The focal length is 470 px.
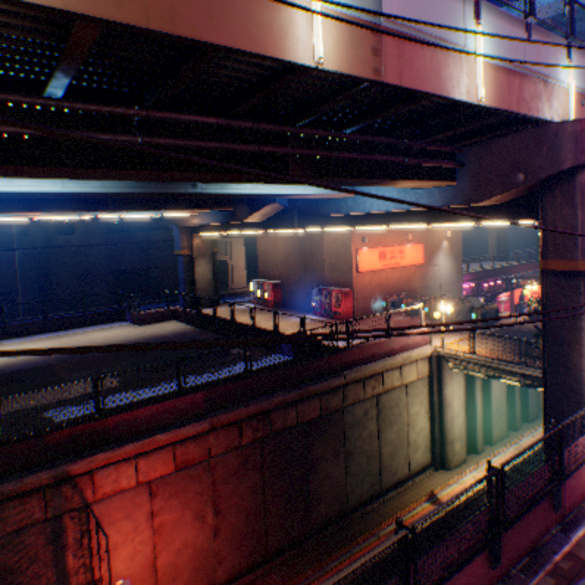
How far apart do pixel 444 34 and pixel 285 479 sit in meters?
16.3

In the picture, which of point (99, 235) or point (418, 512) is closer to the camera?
point (418, 512)

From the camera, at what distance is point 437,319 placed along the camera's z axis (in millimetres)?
29509

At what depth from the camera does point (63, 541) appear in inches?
580

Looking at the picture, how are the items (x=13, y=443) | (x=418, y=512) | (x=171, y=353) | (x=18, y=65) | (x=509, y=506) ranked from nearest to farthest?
(x=18, y=65) < (x=509, y=506) < (x=13, y=443) < (x=418, y=512) < (x=171, y=353)

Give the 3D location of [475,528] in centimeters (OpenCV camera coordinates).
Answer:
(329, 416, 846)

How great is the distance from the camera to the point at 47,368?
982 inches

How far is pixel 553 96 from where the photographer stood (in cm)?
1294

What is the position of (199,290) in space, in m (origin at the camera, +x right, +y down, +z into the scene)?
(-7.38, -0.39, 39.38)

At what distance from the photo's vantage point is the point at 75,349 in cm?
316

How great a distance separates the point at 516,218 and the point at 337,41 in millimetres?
10517

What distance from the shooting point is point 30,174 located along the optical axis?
32.6ft

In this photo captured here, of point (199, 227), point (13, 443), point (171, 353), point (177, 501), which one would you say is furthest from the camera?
point (199, 227)

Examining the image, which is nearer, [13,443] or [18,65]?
[18,65]

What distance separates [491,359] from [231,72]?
17144 millimetres

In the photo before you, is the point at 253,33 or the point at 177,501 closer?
the point at 253,33

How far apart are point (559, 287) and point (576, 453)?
5.60 meters

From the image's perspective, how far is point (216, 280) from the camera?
40.6 metres

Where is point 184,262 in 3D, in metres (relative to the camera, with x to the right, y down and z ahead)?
(-8.50, -2.63, 38.95)

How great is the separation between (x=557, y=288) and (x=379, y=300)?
60.9 feet

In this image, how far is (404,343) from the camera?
22602 millimetres

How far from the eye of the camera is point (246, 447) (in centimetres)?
1785

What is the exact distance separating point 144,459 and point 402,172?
1208cm
